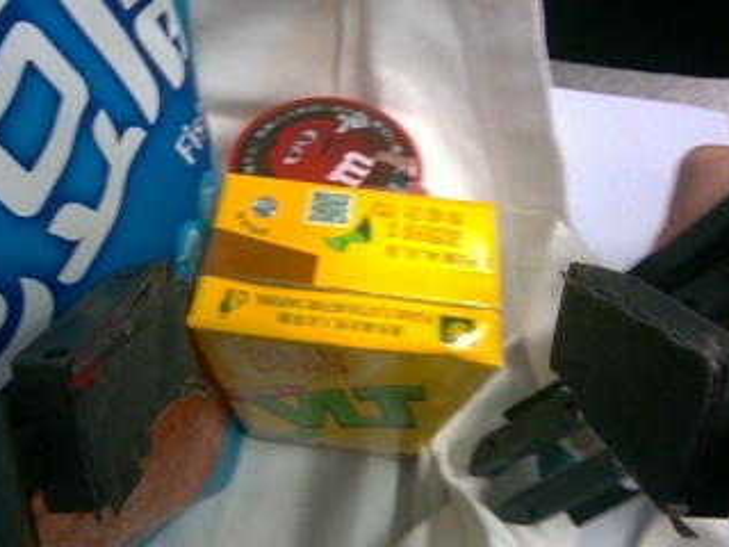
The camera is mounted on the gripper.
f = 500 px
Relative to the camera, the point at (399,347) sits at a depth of 3.8 inches.
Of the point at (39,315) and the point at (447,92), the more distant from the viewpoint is the point at (447,92).
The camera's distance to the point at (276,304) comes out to 3.9 inches.
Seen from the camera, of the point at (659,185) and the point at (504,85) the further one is the point at (659,185).
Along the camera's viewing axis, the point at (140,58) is 3.7 inches out.
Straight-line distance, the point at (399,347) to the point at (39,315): 2.4 inches.
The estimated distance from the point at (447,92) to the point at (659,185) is 5.9 inches.
